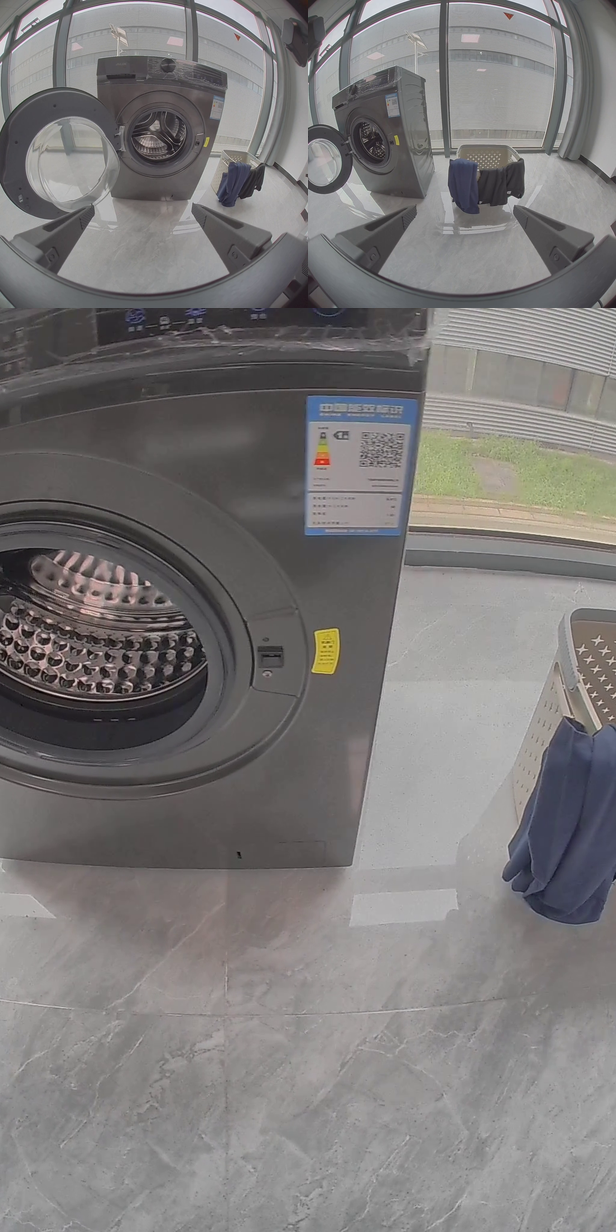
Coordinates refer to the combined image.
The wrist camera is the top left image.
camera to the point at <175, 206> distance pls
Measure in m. 0.705
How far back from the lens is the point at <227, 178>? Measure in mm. 688
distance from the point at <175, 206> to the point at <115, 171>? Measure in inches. 22.0
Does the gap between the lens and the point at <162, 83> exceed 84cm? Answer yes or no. No
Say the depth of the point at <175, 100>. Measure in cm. 41.7
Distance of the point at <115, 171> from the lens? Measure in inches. 13.6
